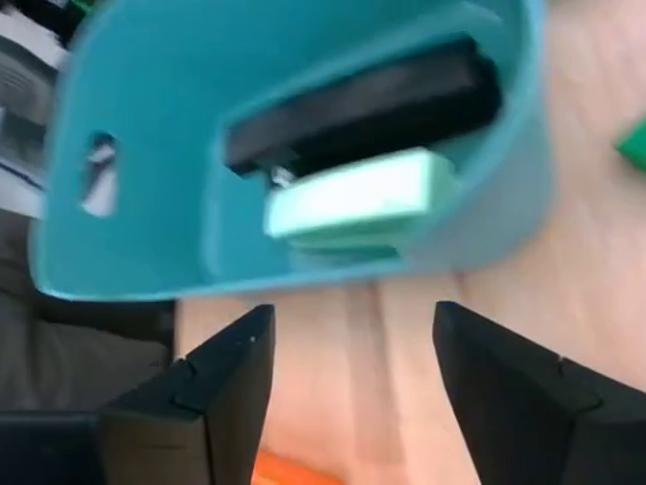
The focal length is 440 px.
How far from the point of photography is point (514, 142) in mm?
104

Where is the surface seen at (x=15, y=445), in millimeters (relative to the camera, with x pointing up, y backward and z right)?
(-16, -34, -25)

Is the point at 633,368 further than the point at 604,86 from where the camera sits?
No

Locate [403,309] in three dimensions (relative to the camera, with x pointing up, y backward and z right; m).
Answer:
(-0.036, -0.234, 0.043)

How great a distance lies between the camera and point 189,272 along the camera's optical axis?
320 millimetres

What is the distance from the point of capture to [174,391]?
0.062m

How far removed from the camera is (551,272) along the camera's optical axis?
197mm

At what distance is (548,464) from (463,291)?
0.158 meters

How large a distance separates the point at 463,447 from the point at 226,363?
0.560 ft

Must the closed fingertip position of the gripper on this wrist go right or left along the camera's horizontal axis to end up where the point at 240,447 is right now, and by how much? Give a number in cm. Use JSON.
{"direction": "left", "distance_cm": 2.2}

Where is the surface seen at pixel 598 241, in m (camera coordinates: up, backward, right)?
(0.000, -0.188, 0.118)

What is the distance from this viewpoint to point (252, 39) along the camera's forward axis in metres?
0.284

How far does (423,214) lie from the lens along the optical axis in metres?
0.184

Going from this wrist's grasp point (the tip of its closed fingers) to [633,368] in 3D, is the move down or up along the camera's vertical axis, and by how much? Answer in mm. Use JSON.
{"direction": "down", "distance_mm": 30}

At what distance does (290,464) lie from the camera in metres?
0.250

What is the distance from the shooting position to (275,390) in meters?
0.274

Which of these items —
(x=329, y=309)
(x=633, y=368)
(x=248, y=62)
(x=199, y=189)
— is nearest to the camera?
(x=633, y=368)

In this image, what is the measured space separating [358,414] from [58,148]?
249 millimetres

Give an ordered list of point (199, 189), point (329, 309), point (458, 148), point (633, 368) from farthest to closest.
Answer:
point (199, 189)
point (329, 309)
point (458, 148)
point (633, 368)

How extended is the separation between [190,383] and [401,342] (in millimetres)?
181

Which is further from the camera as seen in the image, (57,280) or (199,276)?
(199,276)

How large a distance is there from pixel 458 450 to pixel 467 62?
181mm

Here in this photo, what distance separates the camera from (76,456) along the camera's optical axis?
0.114ft

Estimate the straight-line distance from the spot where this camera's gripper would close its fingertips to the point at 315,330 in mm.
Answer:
161

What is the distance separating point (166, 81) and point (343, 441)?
268 millimetres

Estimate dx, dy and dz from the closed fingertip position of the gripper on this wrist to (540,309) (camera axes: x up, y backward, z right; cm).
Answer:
(-1.0, -8.6, 8.9)
